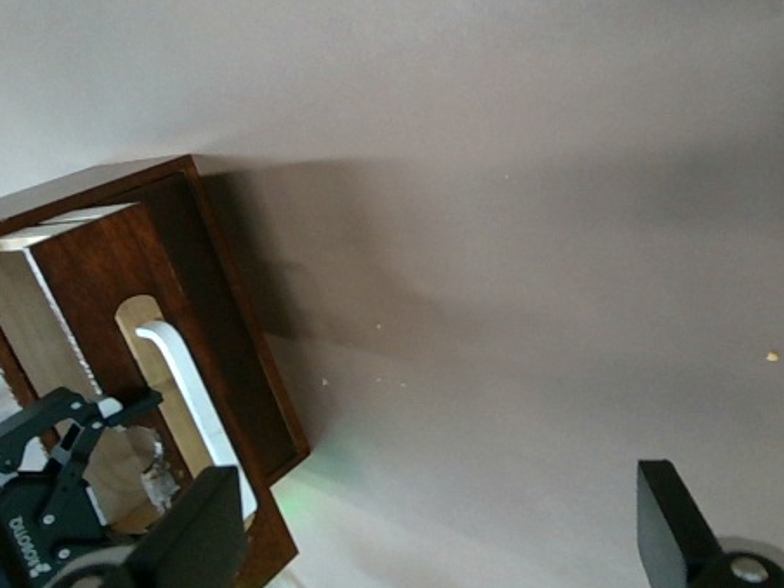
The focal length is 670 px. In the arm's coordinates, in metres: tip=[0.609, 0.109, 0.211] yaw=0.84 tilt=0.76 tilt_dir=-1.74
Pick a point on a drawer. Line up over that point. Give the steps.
Drawer: at (92, 314)
Going straight down, the gripper lands at: (745, 185)
Error right in the picture ≈ -0.393 m
Error up in the picture ≈ -0.155 m
Picture right, in the arm's axes = (cos(yaw), sin(yaw)) = (cos(0.84), sin(0.84)) = (0.667, 0.745)
Picture up, in the arm's axes = (-sin(yaw), cos(yaw)) = (-0.745, 0.667)
Move = error right × picture right + error up × picture up = -0.393 × (0.667, 0.745) + (-0.155) × (-0.745, 0.667) = (-0.147, -0.396) m
New position = tip + move = (0.609, 0.109) + (-0.147, -0.396) = (0.462, -0.287) m
Distance to move = √((-0.147)² + (-0.396)²) = 0.422 m
Lined up before the move (within 0.02 m)? 0.422 ≥ 0.02, so no
